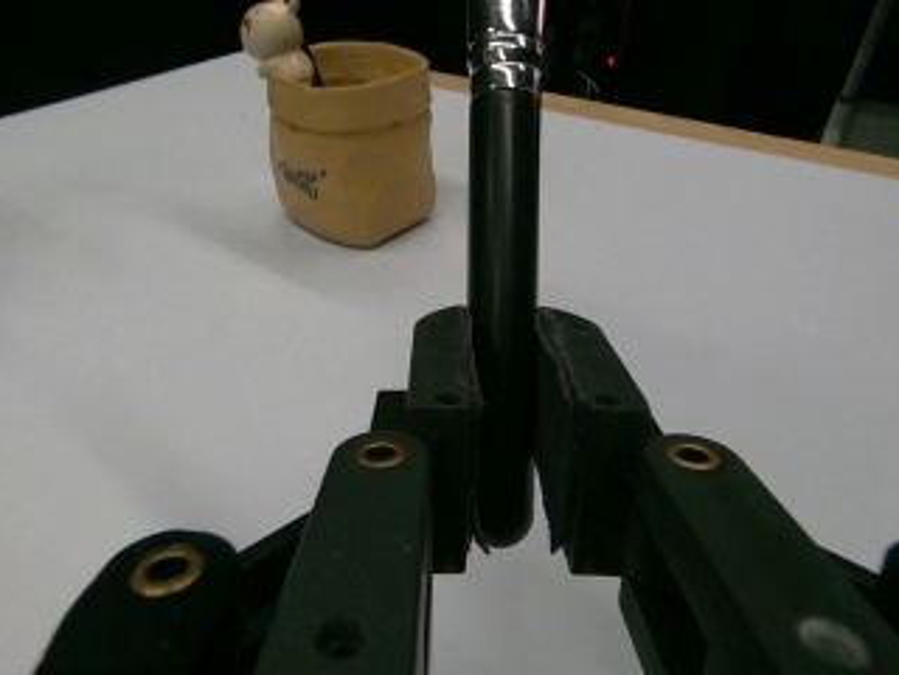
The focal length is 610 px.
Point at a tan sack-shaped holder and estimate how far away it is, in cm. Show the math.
Position in the image: (352, 158)
Edge pixels: (270, 148), (427, 141)
Apparent size = √((427 − 270)² + (148 − 141)²) = 157 px
True size ≈ 7.5 cm
Depth = focal length × true size ÷ apparent size = 610 × 7.5 ÷ 157 = 29.1 cm
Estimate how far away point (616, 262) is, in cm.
27.9
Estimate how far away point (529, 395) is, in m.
0.089
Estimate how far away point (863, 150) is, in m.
1.431
